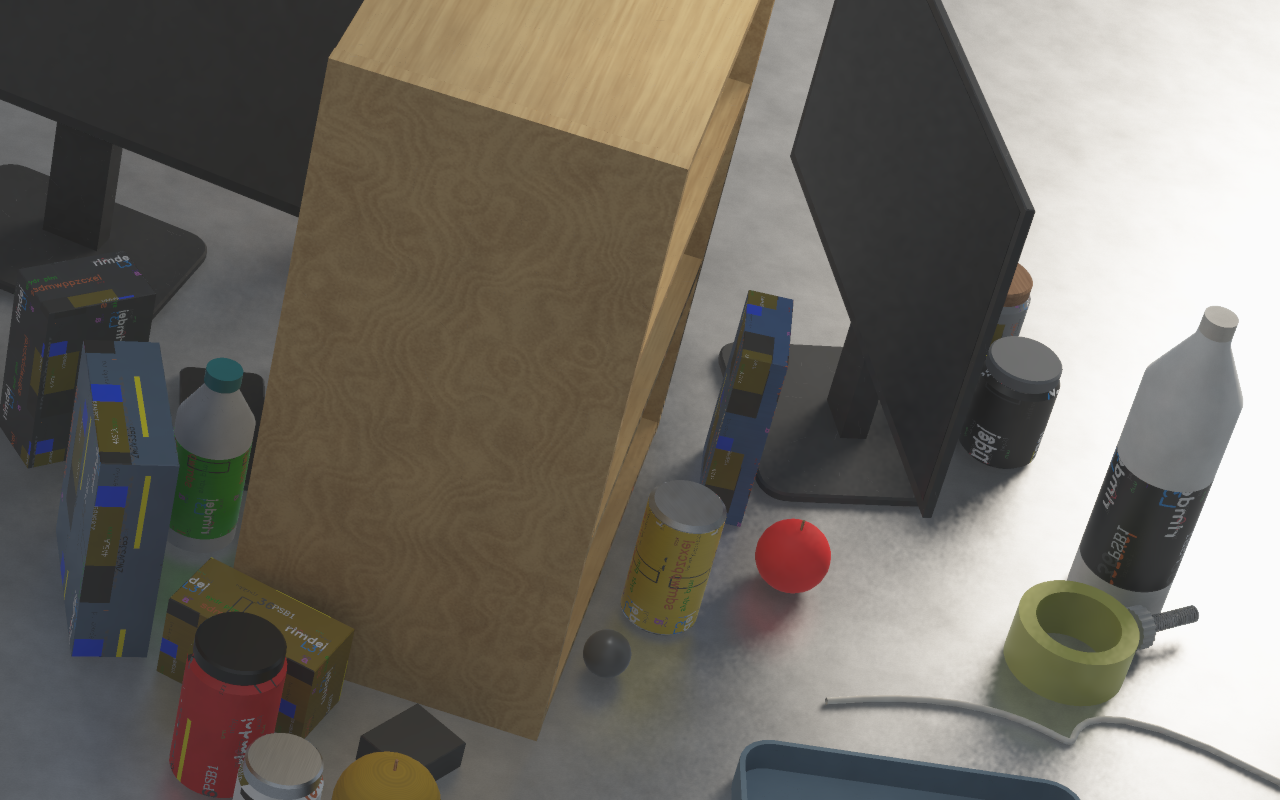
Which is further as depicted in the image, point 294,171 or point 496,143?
point 294,171

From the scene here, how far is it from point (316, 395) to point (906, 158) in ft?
2.08

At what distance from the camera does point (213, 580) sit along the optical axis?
9.268 feet

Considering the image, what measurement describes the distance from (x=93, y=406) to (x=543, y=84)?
461 mm

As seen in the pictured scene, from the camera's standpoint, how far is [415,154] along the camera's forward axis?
2580 mm

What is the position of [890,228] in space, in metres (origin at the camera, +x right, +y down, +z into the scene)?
(0.218, -0.149, 3.122)

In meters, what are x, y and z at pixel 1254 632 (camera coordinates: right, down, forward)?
(0.544, 0.206, 3.178)

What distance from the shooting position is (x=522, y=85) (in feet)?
8.45

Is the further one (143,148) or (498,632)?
(143,148)

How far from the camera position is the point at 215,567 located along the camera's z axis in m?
2.84

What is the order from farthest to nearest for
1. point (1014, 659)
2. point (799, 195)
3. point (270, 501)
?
point (799, 195) → point (1014, 659) → point (270, 501)

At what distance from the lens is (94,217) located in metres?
3.22

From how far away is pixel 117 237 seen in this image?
3264 millimetres

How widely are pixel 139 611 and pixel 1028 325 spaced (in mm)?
1039

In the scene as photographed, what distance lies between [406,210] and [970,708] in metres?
0.72

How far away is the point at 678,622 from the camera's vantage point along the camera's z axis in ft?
9.83

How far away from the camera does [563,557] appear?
108.69 inches
